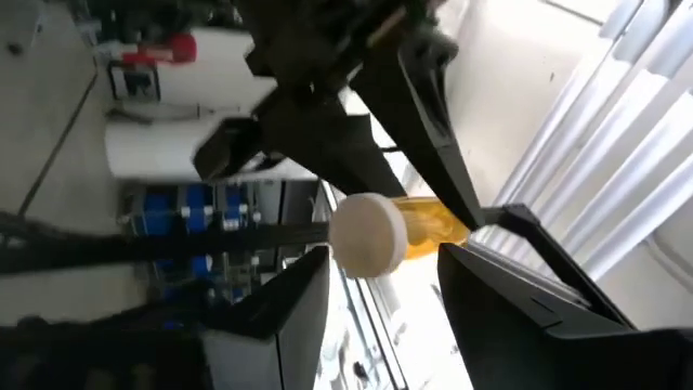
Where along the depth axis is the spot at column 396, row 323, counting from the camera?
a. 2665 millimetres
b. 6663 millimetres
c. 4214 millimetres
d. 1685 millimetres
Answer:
a
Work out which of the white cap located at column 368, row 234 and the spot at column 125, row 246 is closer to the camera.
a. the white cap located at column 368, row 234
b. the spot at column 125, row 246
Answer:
a
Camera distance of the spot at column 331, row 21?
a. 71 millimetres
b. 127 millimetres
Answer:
b
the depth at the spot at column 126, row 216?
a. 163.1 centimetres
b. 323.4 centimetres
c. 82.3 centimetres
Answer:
b
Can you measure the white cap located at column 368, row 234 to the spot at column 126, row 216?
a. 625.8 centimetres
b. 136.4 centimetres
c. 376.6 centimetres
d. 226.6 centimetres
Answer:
c
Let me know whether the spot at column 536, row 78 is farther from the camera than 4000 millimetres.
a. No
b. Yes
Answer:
a
